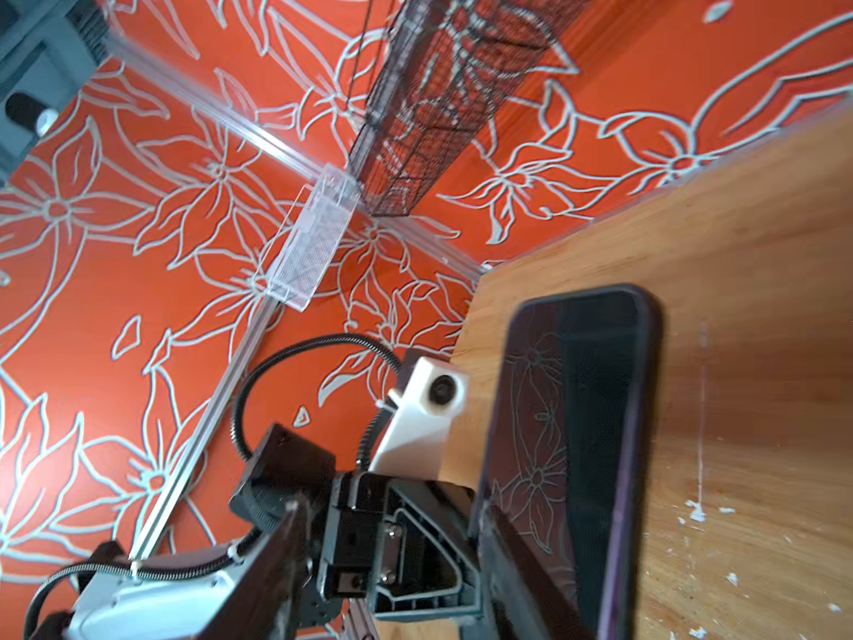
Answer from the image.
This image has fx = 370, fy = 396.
The camera depth at the phone seen at (578, 441) is 17.0 inches.
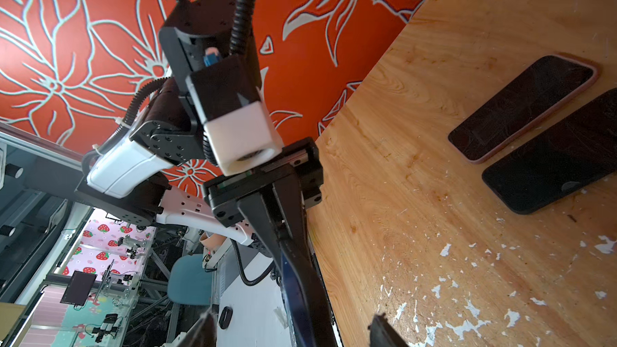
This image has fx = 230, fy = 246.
The camera depth at the pink-rimmed handset seen at (523, 109) is 12.3 inches.
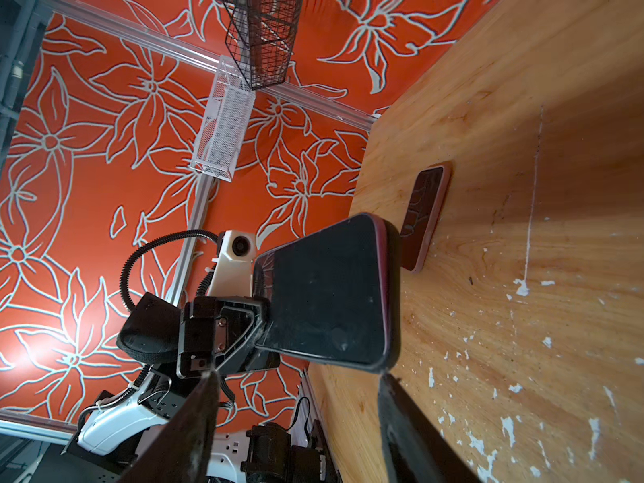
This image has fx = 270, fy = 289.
The camera depth at the phone seen at (326, 293) is 6.1 inches.
